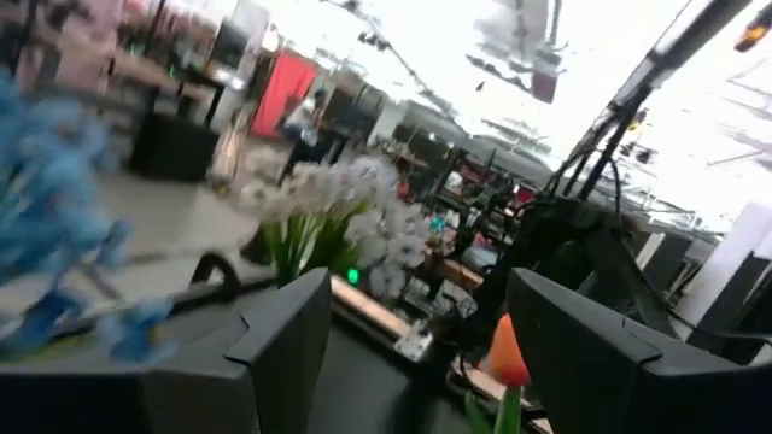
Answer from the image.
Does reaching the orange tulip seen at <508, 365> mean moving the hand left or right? right
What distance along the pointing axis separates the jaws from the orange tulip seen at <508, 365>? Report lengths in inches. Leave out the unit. 4.5
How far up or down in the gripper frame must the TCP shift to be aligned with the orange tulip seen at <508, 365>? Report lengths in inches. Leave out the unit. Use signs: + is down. 4.9
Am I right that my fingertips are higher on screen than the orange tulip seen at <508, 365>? yes
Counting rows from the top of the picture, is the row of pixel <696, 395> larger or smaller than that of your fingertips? larger
